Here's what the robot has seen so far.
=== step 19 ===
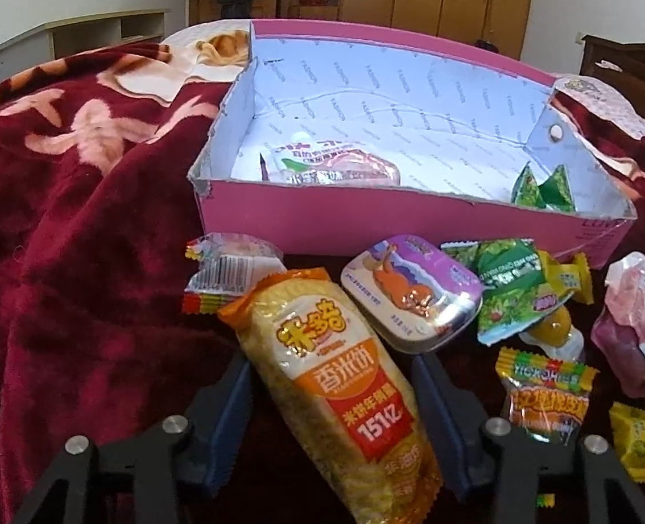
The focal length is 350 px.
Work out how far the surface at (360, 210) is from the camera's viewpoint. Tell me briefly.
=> Roughly 0.159 m.
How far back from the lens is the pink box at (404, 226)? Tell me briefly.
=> Somewhere near 0.165 m.
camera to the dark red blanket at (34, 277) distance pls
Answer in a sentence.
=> It's about 0.124 m away.
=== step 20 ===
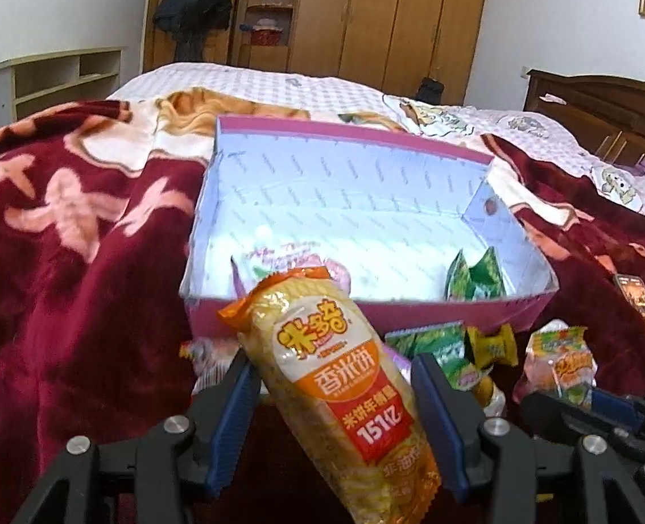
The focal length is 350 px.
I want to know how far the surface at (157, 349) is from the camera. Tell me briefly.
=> Somewhere near 0.191 m.
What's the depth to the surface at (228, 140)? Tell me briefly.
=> About 0.283 m from the camera.
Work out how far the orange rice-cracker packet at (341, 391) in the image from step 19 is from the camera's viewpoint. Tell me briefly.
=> Estimated at 0.097 m.
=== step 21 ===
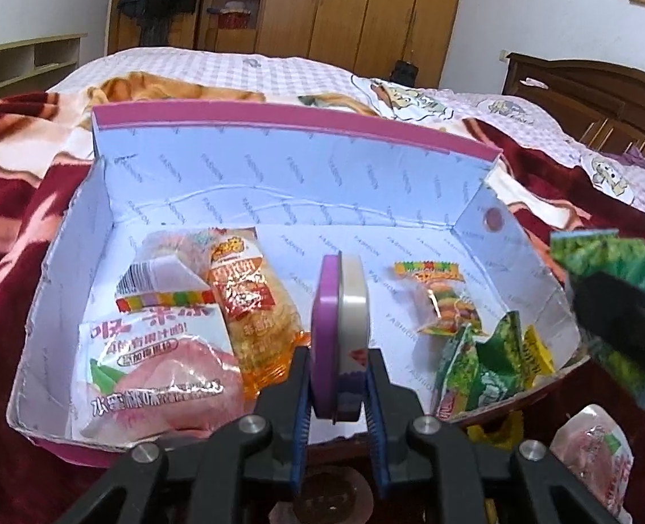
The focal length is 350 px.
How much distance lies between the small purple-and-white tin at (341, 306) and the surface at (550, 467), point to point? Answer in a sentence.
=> That's roughly 0.067 m.
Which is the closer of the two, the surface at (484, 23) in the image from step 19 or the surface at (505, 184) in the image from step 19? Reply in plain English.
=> The surface at (505, 184) in the image from step 19, I think.
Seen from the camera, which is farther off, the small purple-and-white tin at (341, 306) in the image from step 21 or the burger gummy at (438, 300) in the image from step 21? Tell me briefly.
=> Farther: the burger gummy
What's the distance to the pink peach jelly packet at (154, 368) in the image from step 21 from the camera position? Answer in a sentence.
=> The pink peach jelly packet at (154, 368) in the image from step 21 sits about 0.120 m away.
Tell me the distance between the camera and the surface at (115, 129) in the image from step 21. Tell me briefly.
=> Depth: 0.165 m.
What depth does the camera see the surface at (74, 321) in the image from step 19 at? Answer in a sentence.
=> It's roughly 0.122 m from the lens.
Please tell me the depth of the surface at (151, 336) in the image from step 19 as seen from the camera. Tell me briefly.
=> Around 0.125 m.
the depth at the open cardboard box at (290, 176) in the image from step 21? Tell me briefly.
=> 0.222 m.
